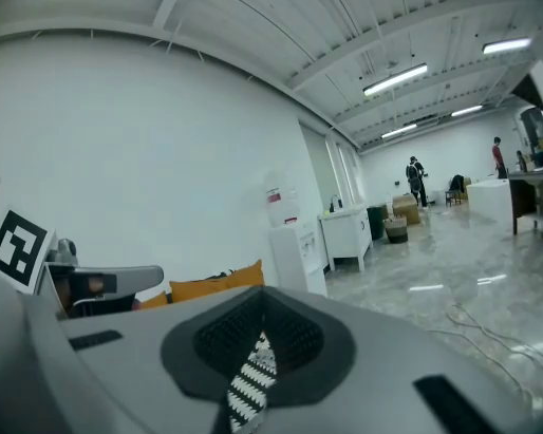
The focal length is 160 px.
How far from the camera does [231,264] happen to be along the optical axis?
3.605 ft

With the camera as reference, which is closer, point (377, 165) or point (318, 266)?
point (318, 266)

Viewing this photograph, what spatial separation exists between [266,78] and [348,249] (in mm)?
2289

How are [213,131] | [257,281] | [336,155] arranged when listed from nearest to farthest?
1. [257,281]
2. [213,131]
3. [336,155]

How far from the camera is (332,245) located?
1942 millimetres

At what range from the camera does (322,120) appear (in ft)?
9.150

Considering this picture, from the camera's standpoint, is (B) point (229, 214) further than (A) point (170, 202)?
Yes

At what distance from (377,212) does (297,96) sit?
2.218m

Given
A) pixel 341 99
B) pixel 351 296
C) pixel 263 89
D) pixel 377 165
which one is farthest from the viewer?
pixel 377 165

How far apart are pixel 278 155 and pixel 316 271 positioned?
1.203m

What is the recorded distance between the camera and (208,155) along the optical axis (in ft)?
3.586

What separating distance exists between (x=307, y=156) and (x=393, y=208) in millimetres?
2191

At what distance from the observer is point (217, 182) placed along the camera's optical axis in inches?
44.00

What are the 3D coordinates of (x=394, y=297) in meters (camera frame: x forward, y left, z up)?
(1.077, -1.020, -0.684)

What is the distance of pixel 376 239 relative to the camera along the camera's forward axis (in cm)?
251.6

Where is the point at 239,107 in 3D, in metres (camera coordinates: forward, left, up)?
(1.366, 0.320, 1.071)

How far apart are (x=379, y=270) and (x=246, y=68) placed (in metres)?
2.686

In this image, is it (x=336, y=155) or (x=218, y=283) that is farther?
(x=336, y=155)

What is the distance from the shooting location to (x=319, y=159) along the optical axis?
8.655ft

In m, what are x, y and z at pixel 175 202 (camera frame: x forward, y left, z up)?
(0.903, 0.585, 0.086)

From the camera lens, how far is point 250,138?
1409mm

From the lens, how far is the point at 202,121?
1.082 meters

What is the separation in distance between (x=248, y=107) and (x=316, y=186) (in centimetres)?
128.0
